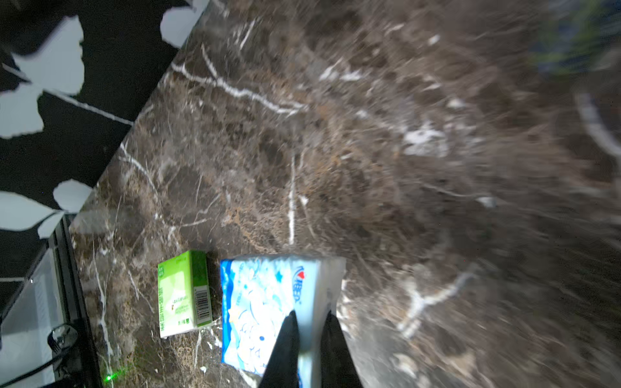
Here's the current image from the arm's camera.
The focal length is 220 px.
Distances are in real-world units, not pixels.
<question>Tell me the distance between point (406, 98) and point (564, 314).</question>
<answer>0.17 meters</answer>
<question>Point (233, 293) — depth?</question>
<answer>0.11 meters</answer>
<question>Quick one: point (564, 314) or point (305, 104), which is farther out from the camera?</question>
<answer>point (305, 104)</answer>
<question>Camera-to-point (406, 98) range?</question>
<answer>0.19 meters</answer>
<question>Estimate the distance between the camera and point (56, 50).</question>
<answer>0.31 meters</answer>
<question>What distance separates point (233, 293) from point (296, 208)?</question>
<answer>0.11 meters</answer>
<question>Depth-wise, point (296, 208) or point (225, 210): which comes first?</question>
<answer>point (296, 208)</answer>
